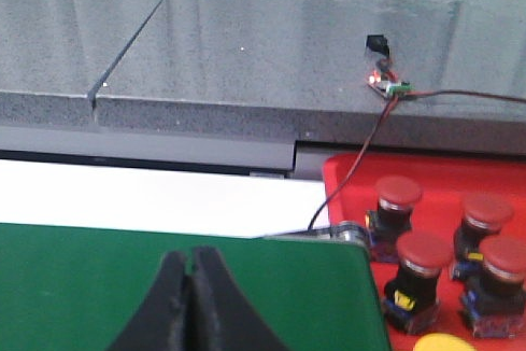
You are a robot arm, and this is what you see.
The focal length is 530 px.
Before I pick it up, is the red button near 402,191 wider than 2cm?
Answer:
yes
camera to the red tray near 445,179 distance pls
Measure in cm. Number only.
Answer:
56.0
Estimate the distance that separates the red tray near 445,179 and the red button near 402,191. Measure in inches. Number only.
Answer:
5.8
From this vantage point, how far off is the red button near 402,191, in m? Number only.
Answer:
0.444
